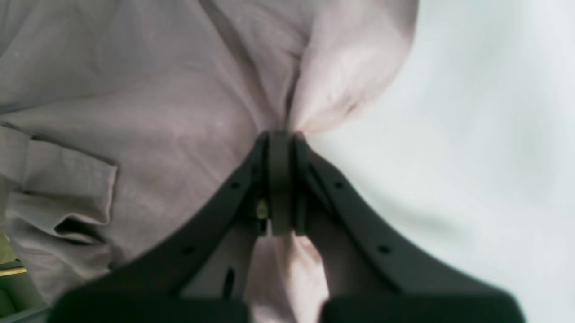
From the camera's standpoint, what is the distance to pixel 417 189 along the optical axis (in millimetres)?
128

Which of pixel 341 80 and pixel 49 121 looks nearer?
pixel 341 80

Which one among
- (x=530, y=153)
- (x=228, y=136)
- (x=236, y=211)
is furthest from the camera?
(x=228, y=136)

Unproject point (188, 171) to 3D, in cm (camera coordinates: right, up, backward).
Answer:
(-6.7, -0.7, -16.6)

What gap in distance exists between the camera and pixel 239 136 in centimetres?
15.0

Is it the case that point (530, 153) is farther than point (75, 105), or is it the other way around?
point (75, 105)

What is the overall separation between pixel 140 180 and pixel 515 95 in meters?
0.225

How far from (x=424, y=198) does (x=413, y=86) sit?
5.8 cm

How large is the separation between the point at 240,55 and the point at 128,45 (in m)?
0.092

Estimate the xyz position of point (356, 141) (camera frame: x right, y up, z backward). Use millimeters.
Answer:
(37, 11, -135)

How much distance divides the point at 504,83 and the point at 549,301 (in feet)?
0.340

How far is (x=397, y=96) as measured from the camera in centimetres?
12.6

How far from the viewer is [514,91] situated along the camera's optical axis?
11.1 centimetres

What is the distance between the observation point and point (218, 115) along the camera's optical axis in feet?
0.505

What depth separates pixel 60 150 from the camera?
194mm

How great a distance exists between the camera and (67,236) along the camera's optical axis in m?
0.191

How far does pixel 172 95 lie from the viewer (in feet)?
0.538

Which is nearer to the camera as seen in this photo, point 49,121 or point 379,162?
point 379,162

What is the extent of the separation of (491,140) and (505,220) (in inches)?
1.52

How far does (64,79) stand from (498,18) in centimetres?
28.9

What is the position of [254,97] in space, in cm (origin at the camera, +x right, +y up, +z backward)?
(-1.9, 3.7, -14.1)

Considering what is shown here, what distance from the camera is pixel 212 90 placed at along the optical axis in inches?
6.09

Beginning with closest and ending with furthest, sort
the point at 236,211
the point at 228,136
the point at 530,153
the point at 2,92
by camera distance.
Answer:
1. the point at 236,211
2. the point at 530,153
3. the point at 228,136
4. the point at 2,92
